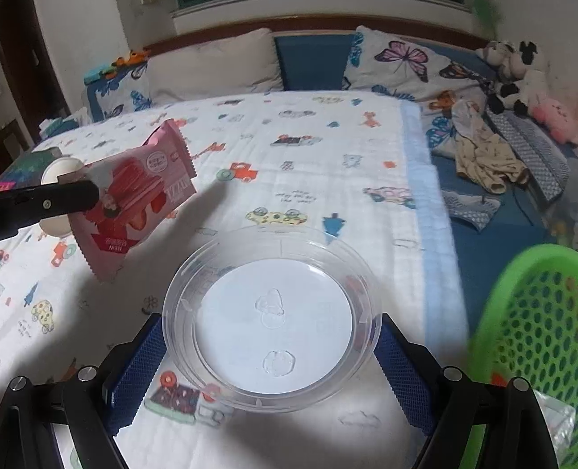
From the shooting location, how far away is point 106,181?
0.149 m

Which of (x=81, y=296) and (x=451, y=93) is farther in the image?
(x=451, y=93)

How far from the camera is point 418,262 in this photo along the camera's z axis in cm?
18.1

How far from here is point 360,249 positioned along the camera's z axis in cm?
19.4

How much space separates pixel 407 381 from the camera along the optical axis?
77 mm

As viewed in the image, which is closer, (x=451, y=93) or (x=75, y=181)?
(x=75, y=181)

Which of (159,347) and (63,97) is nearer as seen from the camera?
(159,347)

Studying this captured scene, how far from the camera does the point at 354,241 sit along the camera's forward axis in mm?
200

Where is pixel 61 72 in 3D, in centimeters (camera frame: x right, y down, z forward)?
(-159.4, -119.4, 118.8)

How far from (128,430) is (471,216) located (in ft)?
2.439

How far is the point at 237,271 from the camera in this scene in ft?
0.448

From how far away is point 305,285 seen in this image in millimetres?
131

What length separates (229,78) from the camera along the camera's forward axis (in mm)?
955

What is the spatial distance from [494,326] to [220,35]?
5.362 ft

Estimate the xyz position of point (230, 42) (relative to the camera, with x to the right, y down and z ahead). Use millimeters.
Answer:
(-224, -797, 913)

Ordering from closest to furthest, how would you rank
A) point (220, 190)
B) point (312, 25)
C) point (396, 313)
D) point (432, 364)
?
point (432, 364) < point (396, 313) < point (220, 190) < point (312, 25)

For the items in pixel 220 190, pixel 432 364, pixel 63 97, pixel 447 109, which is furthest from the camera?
pixel 63 97

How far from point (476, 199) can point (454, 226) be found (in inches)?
5.50

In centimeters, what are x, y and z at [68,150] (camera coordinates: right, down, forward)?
(-48.7, -19.3, 44.7)

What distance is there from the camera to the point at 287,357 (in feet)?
0.353

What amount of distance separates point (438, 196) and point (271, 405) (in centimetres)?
22.3

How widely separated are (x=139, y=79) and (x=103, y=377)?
141.9cm

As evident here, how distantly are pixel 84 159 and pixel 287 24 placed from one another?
49.10 inches
